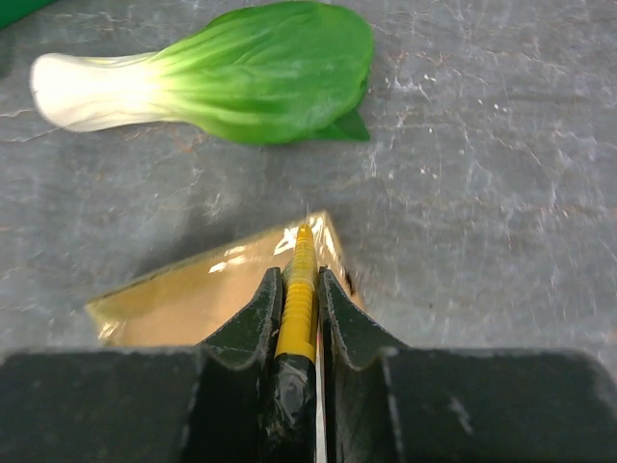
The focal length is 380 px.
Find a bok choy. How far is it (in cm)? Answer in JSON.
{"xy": [275, 72], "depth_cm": 23.0}
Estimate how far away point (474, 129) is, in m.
0.299
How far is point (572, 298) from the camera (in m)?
0.303
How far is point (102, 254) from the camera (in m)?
0.313
